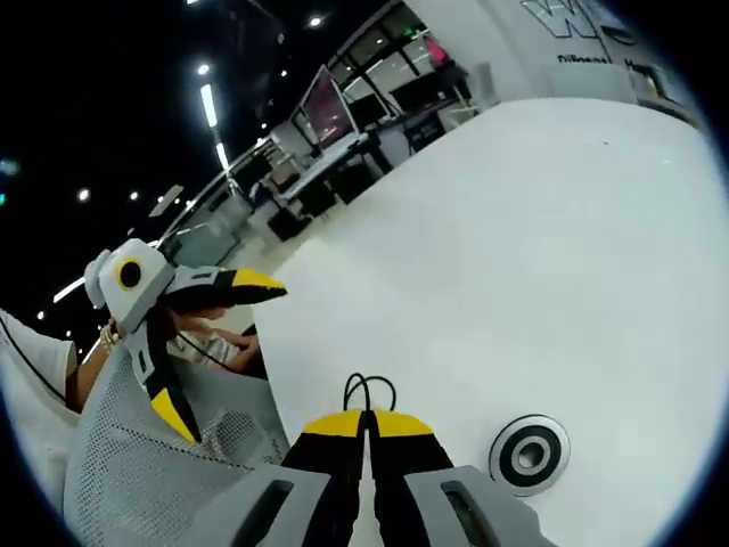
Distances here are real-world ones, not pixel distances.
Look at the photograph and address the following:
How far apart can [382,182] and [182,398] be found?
21.18 inches

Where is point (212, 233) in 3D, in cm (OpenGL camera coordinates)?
(-334.7, 118.7, -431.8)

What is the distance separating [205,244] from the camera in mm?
4324

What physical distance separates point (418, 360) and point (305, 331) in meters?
0.150

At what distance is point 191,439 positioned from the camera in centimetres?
9.7

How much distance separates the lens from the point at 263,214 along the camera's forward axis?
3.279m

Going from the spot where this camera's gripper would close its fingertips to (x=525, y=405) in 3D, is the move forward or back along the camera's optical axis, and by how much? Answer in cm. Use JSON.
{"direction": "back", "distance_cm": 2.1}

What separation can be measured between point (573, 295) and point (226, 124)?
4.650 metres

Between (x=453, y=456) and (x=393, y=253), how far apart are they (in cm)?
22.4

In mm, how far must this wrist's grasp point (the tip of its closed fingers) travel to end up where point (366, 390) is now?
41

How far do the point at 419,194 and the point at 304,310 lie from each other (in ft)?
0.828

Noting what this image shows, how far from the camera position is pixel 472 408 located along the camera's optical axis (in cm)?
12.3

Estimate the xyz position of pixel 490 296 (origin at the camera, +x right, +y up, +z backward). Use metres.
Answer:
(0.095, -0.007, -0.170)

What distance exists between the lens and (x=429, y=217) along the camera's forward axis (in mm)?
298

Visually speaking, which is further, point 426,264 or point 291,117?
point 291,117

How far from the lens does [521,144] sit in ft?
1.033

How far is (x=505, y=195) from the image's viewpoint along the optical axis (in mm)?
242

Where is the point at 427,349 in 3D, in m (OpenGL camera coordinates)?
(0.044, -0.045, -0.171)

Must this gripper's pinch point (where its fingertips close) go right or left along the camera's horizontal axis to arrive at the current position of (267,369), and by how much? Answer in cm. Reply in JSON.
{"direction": "left", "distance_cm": 12.6}

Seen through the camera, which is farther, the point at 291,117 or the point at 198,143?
the point at 291,117

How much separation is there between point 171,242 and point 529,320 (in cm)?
591.5

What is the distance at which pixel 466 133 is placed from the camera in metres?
0.496

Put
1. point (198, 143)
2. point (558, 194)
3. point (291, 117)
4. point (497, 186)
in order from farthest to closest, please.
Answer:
1. point (291, 117)
2. point (198, 143)
3. point (497, 186)
4. point (558, 194)

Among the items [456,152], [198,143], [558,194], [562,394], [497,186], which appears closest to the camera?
[562,394]

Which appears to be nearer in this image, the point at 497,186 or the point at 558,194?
the point at 558,194

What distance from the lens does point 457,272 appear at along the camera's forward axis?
0.676ft

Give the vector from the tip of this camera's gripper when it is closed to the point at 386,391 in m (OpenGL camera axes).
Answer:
(0.010, -0.013, -0.038)
